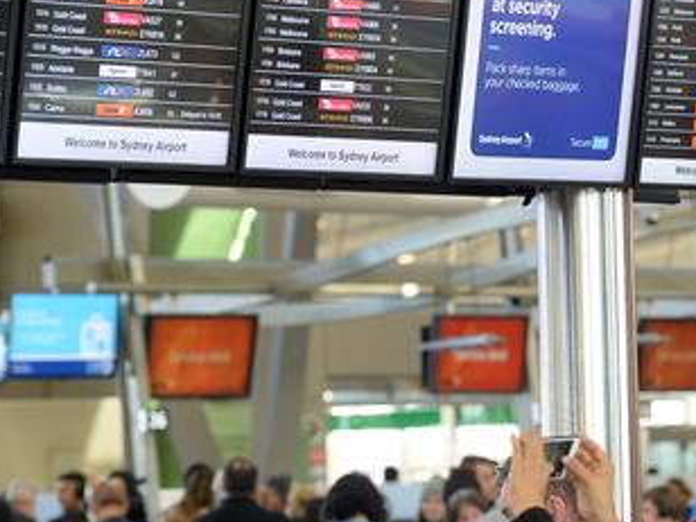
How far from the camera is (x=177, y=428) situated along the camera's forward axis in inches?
866

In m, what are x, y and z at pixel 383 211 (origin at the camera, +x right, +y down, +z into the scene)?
(0.31, -0.44, 20.37)

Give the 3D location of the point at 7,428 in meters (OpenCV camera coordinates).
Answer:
(-3.64, 1.79, 24.86)

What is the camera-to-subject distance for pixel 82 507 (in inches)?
533

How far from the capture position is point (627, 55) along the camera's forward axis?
5131mm

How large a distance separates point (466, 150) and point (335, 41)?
38 centimetres

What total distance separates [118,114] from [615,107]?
1186 millimetres

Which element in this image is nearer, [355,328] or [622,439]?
[622,439]

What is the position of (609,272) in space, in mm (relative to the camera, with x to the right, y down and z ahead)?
(594, 26, 5218)

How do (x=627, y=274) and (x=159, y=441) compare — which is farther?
(x=159, y=441)

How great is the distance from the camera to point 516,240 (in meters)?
23.6

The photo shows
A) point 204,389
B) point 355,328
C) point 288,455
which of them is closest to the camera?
point 204,389

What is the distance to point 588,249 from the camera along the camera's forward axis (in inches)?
205

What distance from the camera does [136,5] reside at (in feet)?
15.1

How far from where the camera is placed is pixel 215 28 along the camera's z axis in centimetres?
468

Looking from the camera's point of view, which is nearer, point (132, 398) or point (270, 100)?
point (270, 100)

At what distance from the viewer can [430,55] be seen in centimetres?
491

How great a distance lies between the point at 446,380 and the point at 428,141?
48.2 feet

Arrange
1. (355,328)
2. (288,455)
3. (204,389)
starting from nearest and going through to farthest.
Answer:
1. (204,389)
2. (288,455)
3. (355,328)

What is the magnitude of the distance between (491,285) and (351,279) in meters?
1.81

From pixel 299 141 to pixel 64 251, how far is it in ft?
66.8

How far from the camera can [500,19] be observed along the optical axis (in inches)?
196

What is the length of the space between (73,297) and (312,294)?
2767mm
